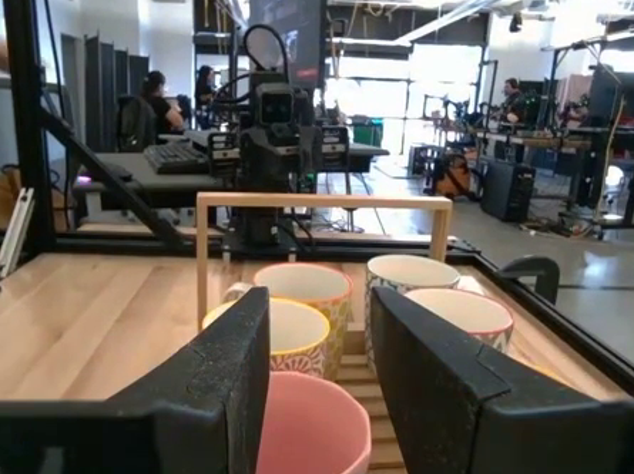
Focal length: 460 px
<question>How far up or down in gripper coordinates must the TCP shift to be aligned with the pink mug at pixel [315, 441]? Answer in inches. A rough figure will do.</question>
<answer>down 6</answer>
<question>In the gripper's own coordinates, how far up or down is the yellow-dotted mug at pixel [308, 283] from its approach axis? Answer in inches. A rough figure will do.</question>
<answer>down 5</answer>
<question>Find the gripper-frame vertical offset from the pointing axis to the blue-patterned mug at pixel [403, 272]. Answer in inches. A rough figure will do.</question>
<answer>down 5</answer>
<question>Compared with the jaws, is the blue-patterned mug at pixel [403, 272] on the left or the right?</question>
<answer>right</answer>
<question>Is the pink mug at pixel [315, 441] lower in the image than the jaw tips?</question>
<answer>Yep</answer>
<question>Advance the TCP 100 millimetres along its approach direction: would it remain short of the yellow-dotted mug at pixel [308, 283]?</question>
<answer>Yep</answer>
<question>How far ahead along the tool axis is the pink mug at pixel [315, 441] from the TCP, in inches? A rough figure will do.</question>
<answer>4</answer>
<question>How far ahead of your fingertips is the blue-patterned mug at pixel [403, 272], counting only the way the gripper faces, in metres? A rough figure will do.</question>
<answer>0.30</answer>
